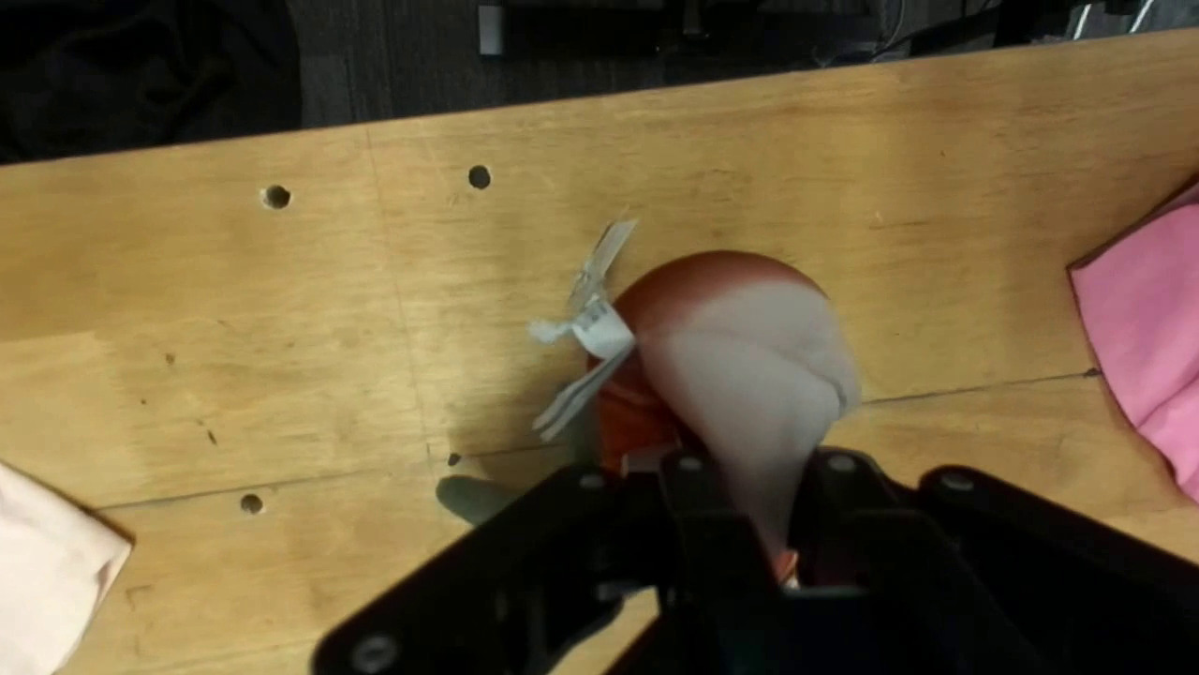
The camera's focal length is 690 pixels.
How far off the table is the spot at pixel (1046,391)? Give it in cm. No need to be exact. ~0 centimetres
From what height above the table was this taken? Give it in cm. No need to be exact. ~29 centimetres
